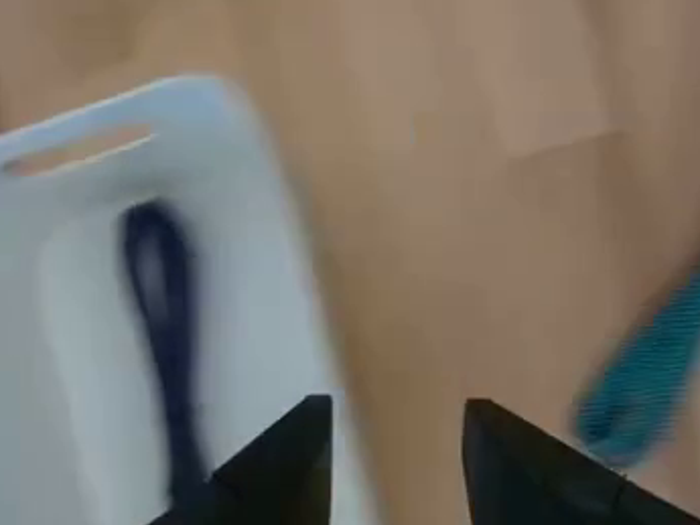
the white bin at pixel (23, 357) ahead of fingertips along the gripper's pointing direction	0.154 meters.
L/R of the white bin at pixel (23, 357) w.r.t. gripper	Left.
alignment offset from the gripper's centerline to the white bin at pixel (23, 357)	0.147 meters to the left and 0.053 meters down.
